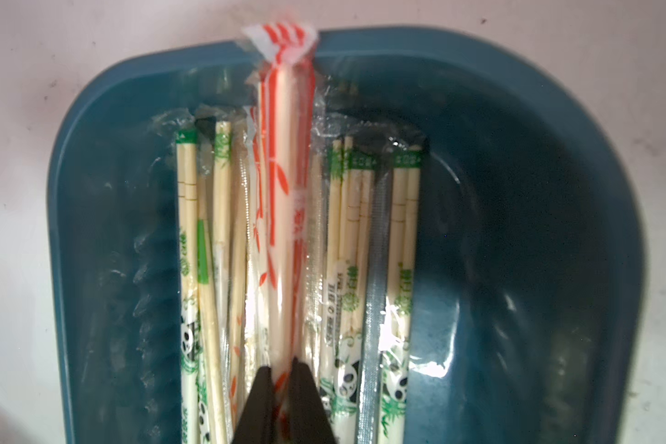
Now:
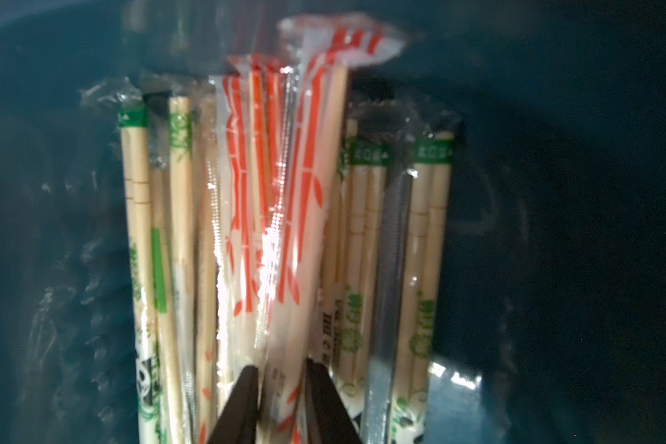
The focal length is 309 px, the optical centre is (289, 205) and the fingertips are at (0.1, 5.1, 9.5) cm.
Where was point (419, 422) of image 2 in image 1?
[403, 367]
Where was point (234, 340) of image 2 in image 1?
[259, 306]
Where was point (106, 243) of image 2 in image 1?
[155, 235]
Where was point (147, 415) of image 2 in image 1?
[190, 369]
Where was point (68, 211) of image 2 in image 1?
[127, 210]
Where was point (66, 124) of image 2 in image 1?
[134, 142]
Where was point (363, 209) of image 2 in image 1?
[357, 202]
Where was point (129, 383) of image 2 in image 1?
[169, 351]
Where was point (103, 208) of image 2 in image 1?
[153, 207]
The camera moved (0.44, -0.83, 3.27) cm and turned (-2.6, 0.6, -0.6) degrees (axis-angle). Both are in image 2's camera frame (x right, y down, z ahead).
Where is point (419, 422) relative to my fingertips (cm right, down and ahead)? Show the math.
Match in image 1: (403, 367)
Lens distortion: small
With the camera's turn undone = (403, 367) rotated by (2.6, -0.6, 0.6) degrees = (395, 350)
Disparity in y = 350 − 422 = -72 px
Pixels from centre = 350 − 205 = 145 px
Depth = (focal length × move down − pixels from centre × move ahead) / disparity = (309 × (-0.83) − 145 × 3.27) / (-72) = (-256.47 − 474.15) / (-72) = -730.62 / (-72) = 10.1 cm
Right of the camera ≈ 4.3 cm
Down from the camera ≈ 6.6 cm
Offset = (right, down, depth) − fingertips = (4.3, 6.6, 10.1) − (0.1, 5.1, 9.5) = (4.2, 1.5, 0.6) cm
If I closed now, would that point be between the fingertips? maybe
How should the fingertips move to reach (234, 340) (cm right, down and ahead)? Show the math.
Match in image 1: (259, 306)
Lens distortion: small
With the camera's turn undone = (259, 306) rotated by (2.6, -0.6, 0.6) degrees = (255, 290)
Disparity in y = 290 − 340 = -50 px
Pixels from centre = 290 − 205 = 85 px
Depth = (focal length × move down − pixels from centre × move ahead) / disparity = (309 × (-0.83) − 85 × 3.27) / (-50) = (-256.47 − 277.95) / (-50) = -534.42 / (-50) = 10.7 cm
Right of the camera ≈ -1.9 cm
Down from the camera ≈ 4.4 cm
Offset = (right, down, depth) − fingertips = (-1.9, 4.4, 10.7) − (0.1, 5.1, 9.5) = (-2.0, -0.7, 1.2) cm
If I closed now, would that point be between the fingertips? maybe
